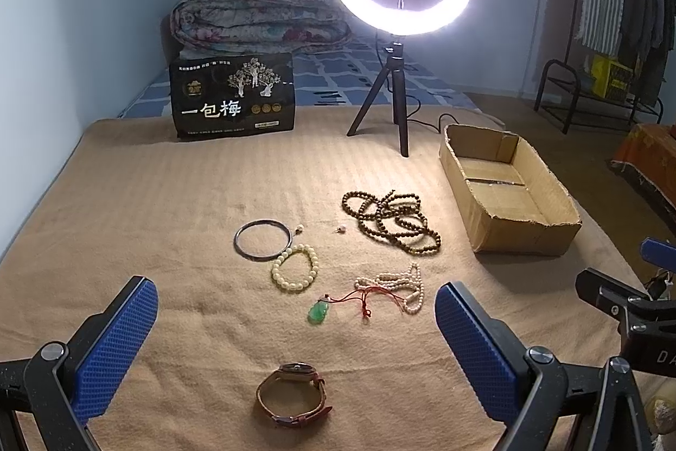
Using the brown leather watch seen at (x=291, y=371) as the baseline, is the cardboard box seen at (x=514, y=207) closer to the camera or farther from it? farther
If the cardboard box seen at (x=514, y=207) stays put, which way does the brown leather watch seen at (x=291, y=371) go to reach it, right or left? right
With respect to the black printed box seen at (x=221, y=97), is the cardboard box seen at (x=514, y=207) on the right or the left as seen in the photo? right
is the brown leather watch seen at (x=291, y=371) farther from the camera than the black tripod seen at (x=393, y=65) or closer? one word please closer
